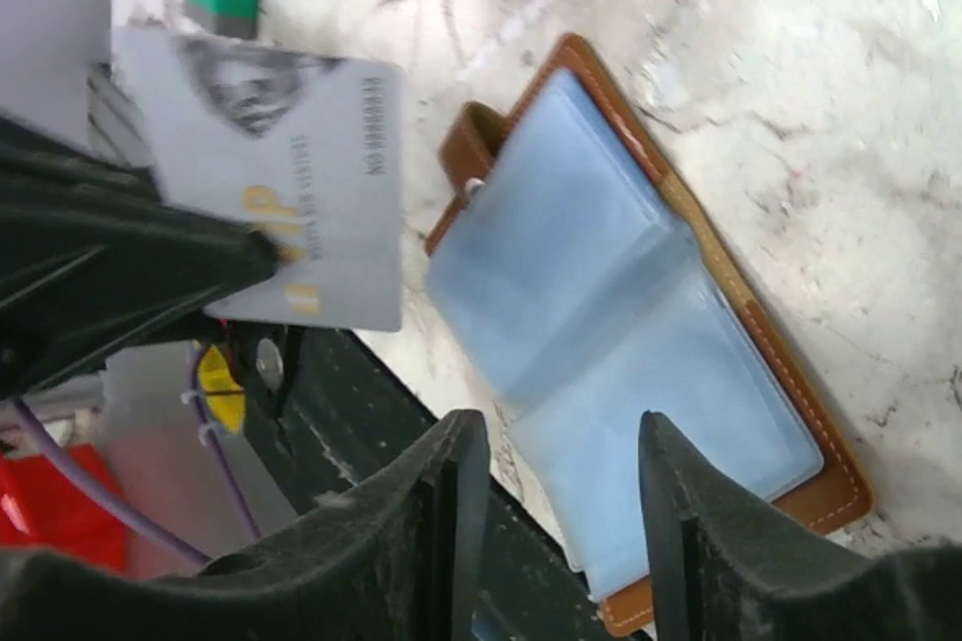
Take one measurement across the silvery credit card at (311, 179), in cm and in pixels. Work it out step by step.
Real span ≈ 5.4 cm
Edges: (157, 179), (400, 179)
Span in pixels = 400 − 157 = 243 px
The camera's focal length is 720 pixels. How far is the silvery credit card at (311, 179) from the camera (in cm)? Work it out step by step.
Distance from the camera = focal length × real span ÷ span in pixels = 720 × 5.4 ÷ 243 = 16.0 cm
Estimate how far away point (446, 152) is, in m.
0.240
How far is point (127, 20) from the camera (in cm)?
50.2
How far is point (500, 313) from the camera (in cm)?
23.3
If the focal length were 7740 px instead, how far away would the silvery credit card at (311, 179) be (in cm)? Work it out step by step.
Distance from the camera = focal length × real span ÷ span in pixels = 7740 × 5.4 ÷ 243 = 172.0 cm
